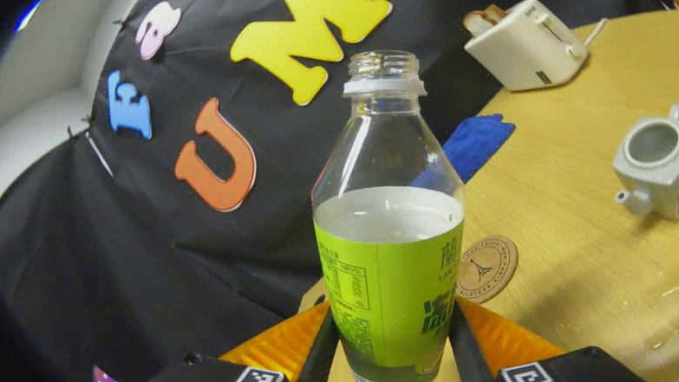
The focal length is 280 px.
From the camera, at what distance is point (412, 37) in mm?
477

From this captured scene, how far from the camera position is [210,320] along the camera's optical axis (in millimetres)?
689

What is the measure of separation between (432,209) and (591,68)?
50.5 cm

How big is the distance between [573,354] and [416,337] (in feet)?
0.212

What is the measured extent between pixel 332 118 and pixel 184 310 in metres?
0.760

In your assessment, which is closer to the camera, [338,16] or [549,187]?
[549,187]

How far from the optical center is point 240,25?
53.7cm

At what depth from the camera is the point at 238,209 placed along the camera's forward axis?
0.740 meters

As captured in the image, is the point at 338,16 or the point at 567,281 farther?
the point at 338,16

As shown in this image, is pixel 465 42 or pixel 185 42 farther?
pixel 185 42

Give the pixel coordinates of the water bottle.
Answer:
(389, 255)

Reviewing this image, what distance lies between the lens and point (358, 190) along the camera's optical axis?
88 mm

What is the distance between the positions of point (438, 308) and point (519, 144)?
396mm

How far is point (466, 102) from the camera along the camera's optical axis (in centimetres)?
52.1

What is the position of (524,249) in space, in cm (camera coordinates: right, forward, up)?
(18.8, 23.2, -7.2)

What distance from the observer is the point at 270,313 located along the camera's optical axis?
805 millimetres

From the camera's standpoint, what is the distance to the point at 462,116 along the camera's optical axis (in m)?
0.535

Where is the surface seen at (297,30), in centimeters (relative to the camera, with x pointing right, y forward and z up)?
(-11.1, 51.5, 40.3)
